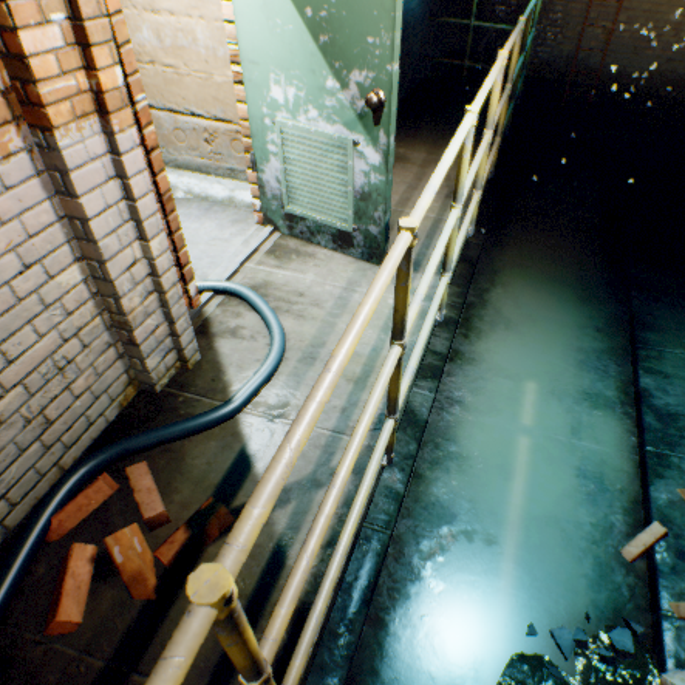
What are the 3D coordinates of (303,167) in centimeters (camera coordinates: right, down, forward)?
(-24, -118, 357)

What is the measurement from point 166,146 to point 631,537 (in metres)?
4.67

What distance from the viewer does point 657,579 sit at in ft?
8.97

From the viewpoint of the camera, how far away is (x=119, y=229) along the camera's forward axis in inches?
90.9

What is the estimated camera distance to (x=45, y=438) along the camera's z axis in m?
2.29

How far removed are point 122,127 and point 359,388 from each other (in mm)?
1605

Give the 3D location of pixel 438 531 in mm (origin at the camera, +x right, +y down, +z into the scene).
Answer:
(651, 1272, 3166)

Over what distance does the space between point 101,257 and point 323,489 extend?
1398 millimetres

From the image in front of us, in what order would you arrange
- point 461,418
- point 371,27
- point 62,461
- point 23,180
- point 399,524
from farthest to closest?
point 461,418 > point 399,524 > point 371,27 > point 62,461 > point 23,180

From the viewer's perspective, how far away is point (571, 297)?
16.8 feet

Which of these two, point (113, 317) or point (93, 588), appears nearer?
point (93, 588)

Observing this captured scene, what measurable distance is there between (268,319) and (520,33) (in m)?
3.41

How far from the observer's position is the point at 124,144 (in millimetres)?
2154

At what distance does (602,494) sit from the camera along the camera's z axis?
3.33 m

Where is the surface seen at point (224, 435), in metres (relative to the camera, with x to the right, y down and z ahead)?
(-0.59, 0.49, 2.59)

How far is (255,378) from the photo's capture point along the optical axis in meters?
2.79

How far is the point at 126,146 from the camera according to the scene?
2.16 m

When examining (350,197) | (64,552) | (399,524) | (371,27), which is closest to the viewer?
(64,552)

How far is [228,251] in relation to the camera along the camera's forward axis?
3.89 metres

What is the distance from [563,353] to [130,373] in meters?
3.62

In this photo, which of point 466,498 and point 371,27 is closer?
point 371,27

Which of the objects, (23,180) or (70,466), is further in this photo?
(70,466)

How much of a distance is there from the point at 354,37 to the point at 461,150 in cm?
89
